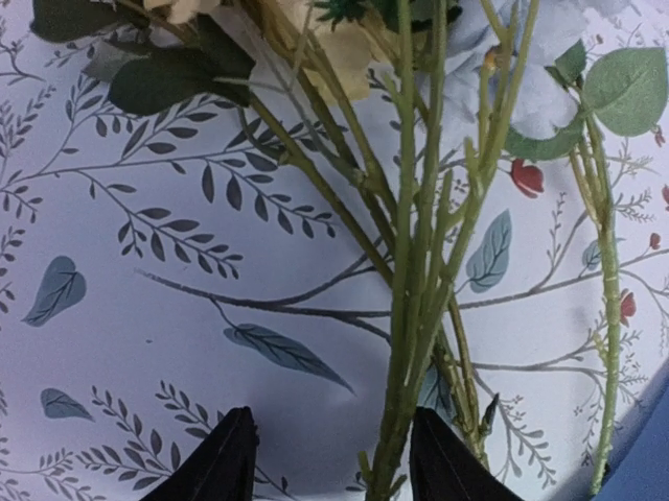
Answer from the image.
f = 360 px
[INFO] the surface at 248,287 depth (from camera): 10.2 cm
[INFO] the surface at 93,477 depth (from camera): 8.6 cm
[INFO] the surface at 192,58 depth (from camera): 10.8 cm
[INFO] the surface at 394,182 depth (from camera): 11.1 cm
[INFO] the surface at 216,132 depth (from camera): 10.9 cm
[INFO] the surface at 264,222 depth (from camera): 10.6 cm
